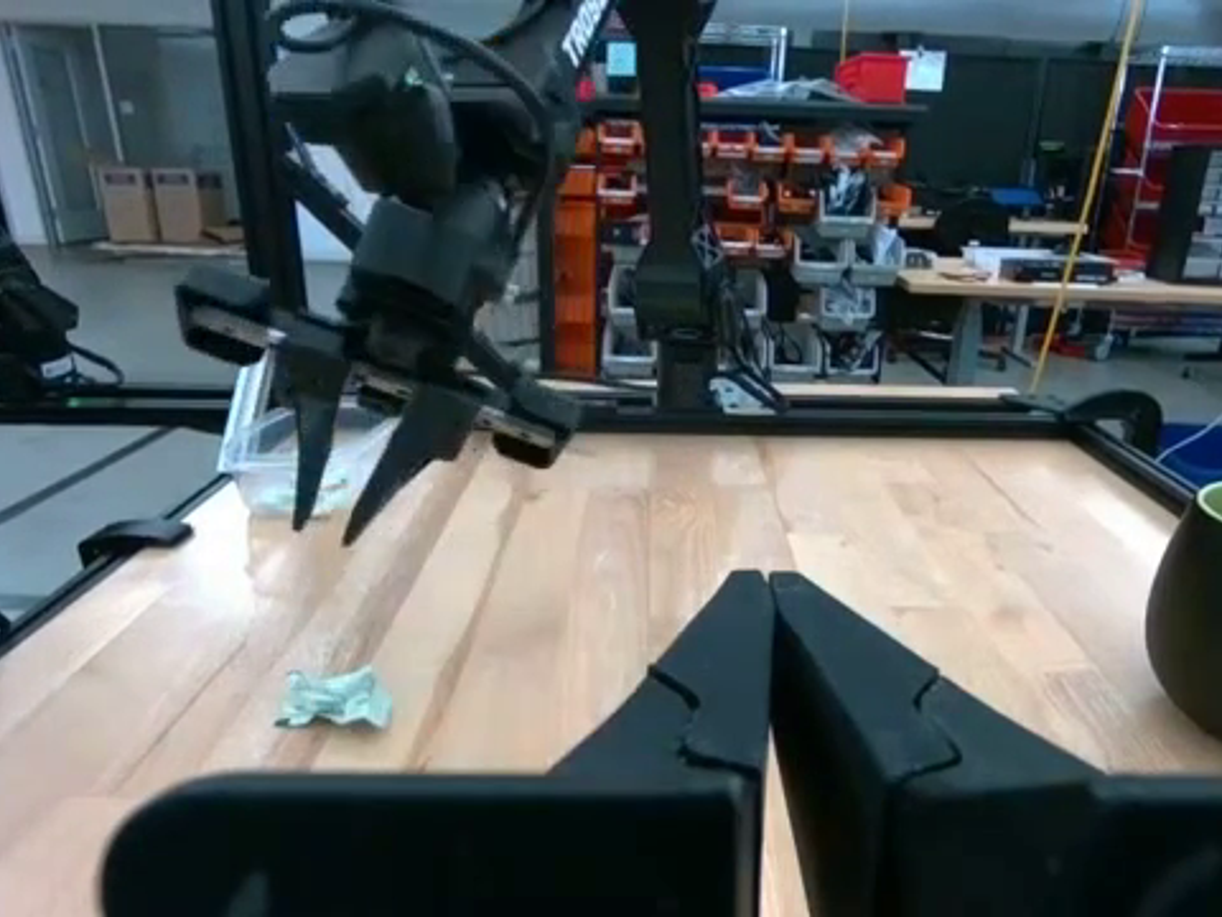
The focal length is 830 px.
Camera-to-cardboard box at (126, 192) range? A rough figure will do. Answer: 474 cm.
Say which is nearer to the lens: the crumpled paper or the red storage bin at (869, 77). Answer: The crumpled paper.
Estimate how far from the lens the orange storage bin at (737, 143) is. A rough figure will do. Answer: 213 cm.
